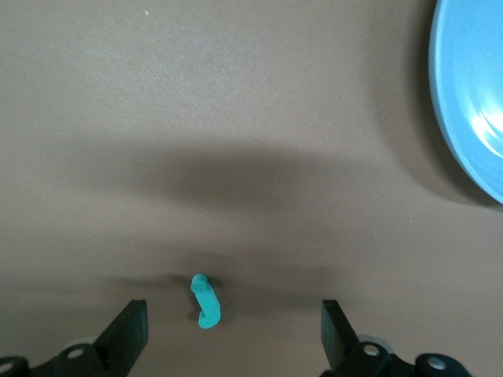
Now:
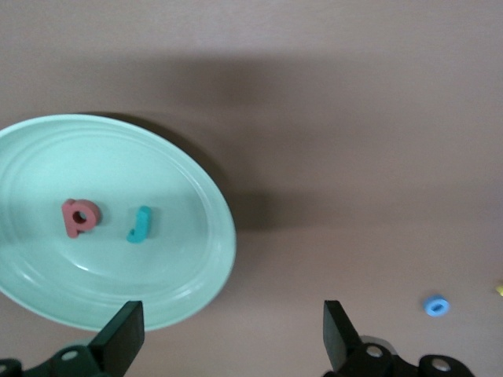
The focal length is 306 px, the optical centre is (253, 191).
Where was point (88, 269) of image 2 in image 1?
out of view
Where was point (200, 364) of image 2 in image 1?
out of view
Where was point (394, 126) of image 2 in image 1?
[92, 238]
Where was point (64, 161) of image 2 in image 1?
out of view
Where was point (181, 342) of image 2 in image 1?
out of view
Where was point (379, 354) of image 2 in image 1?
on the gripper
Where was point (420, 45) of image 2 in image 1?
[115, 142]
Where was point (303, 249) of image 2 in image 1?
out of view
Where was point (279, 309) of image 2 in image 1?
out of view
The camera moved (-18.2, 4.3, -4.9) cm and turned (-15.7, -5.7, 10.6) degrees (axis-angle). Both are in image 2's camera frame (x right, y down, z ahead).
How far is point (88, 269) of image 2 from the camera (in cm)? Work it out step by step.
Same point in image 1: out of view, so can't triangulate
Estimated depth ≈ 26.0 cm
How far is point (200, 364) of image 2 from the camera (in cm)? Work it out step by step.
Same point in image 1: out of view, so can't triangulate
Estimated depth ≈ 34.4 cm
